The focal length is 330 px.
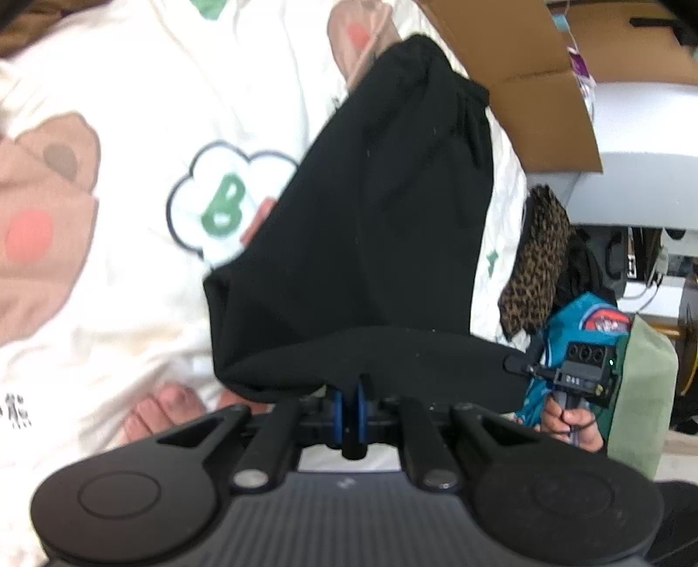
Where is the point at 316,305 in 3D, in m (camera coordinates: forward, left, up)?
(0.270, 0.024, 0.004)

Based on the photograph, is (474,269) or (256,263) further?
(474,269)

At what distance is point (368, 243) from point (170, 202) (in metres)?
0.179

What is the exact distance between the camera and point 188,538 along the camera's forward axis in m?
0.040

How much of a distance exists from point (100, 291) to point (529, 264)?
25.70 inches

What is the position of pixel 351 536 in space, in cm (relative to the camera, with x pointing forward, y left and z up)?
(4.6, -0.1, -3.9)

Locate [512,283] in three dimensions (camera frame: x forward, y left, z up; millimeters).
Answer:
(566, -325, 52)

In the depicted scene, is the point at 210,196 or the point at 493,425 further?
the point at 210,196

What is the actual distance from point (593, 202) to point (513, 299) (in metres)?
0.386

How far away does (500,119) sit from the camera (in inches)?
21.94

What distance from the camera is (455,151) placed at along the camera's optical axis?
404mm

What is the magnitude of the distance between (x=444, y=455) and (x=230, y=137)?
24.4cm

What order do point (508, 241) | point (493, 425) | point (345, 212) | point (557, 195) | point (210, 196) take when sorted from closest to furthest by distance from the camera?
point (493, 425) → point (210, 196) → point (345, 212) → point (508, 241) → point (557, 195)

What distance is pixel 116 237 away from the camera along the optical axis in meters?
0.163

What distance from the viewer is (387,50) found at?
0.282 m

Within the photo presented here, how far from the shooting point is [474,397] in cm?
33.8

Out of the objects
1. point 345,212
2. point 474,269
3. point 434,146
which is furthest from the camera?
point 474,269

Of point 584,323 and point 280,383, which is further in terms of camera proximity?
point 584,323

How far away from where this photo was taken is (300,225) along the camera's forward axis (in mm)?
247

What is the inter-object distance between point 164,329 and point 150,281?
0.112ft

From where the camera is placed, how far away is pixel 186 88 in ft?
0.580

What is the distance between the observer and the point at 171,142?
0.179 metres

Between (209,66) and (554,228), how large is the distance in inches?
27.34
